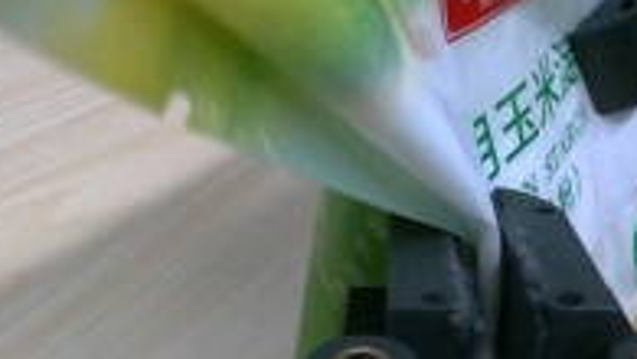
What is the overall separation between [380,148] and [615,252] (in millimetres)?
91

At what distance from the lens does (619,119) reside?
0.14m

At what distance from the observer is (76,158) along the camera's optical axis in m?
0.26

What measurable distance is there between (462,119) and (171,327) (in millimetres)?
140

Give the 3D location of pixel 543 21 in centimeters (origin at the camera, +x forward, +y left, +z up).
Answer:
(10.5, -3.4, 2.4)

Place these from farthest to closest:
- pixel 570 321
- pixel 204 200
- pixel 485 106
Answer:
pixel 204 200
pixel 485 106
pixel 570 321

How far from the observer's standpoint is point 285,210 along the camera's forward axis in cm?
25.1

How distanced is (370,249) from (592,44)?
0.167 ft

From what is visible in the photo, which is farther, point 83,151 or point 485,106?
point 83,151

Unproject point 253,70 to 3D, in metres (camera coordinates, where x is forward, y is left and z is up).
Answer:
(0.082, 0.007, 0.012)

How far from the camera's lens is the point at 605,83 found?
12.2cm

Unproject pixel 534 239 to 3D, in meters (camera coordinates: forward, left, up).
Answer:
(0.087, -0.027, -0.008)

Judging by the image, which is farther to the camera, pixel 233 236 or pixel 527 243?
pixel 233 236

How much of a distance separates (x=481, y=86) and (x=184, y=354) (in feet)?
0.45

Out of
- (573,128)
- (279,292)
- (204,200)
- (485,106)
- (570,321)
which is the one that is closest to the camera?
(570,321)

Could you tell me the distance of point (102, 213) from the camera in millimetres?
243

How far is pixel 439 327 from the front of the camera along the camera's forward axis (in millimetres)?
76

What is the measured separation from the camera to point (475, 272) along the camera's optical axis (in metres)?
0.09

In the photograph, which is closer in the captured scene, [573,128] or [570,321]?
[570,321]

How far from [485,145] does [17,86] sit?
9.47 inches

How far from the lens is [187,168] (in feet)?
0.87

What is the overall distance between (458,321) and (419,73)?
0.03m

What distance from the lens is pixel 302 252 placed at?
23.6 centimetres
